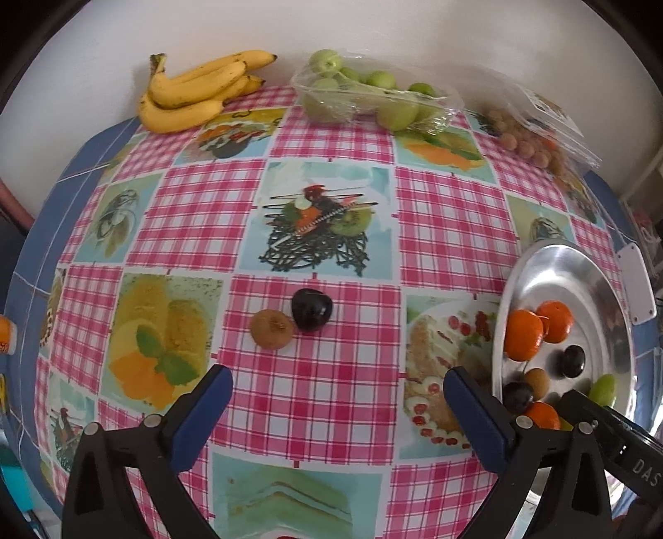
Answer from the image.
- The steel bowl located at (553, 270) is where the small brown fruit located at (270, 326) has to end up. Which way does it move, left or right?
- Right
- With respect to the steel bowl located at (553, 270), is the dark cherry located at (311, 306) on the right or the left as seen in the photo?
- Left
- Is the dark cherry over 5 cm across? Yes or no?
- No
